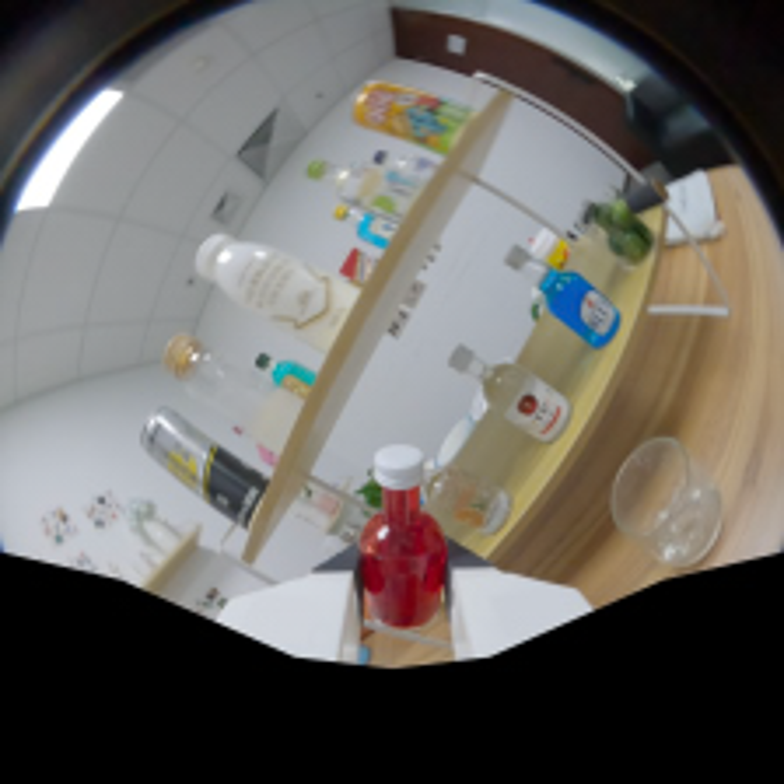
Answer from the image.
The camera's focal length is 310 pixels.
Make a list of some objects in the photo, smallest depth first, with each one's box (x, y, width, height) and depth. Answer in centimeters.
wooden shelf: [242, 91, 272, 473]; 17.8 cm
blue liquid bottle: [525, 259, 95, 91]; 18.0 cm
white bottle: [196, 234, 164, 120]; 18.7 cm
clear drinking glass: [427, 466, 84, 70]; 20.5 cm
glass bottle with cork: [164, 332, 144, 123]; 21.2 cm
wooden shelf: [444, 206, 221, 354]; 21.7 cm
black and yellow can: [140, 406, 130, 122]; 22.3 cm
blue liquid bottle: [332, 206, 67, 42]; 27.4 cm
blue liquid bottle: [256, 354, 59, 45]; 31.7 cm

